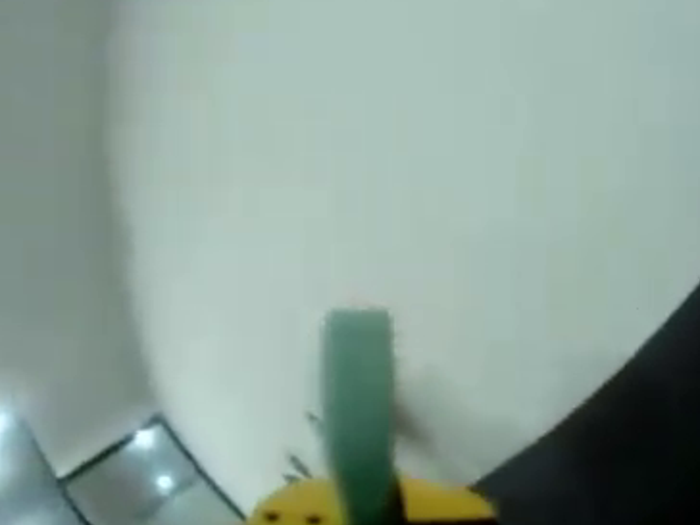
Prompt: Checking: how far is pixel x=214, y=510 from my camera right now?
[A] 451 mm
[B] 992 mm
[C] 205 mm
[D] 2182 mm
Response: [D]

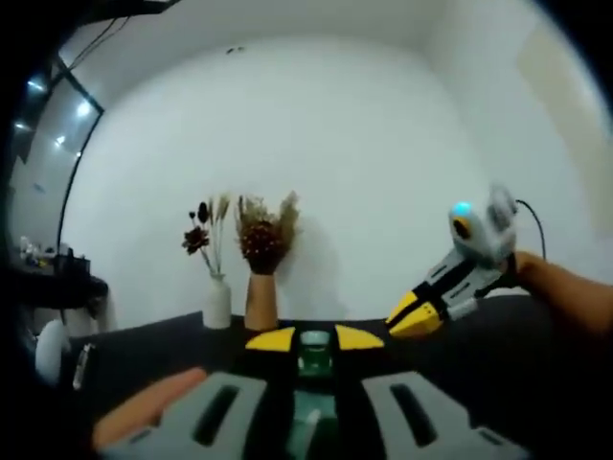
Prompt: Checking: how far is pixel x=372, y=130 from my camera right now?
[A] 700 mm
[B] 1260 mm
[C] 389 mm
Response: [A]

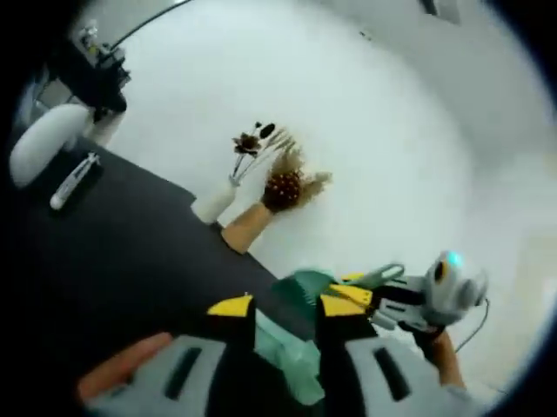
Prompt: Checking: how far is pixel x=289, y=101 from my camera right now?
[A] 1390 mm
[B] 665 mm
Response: [B]

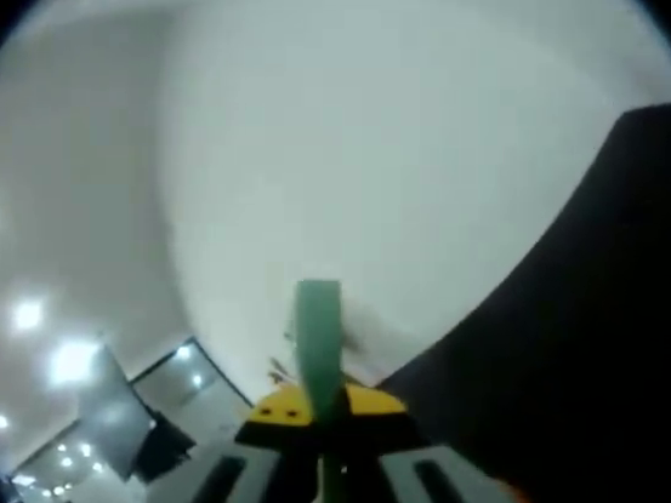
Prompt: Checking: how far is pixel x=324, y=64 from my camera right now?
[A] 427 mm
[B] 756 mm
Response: [A]

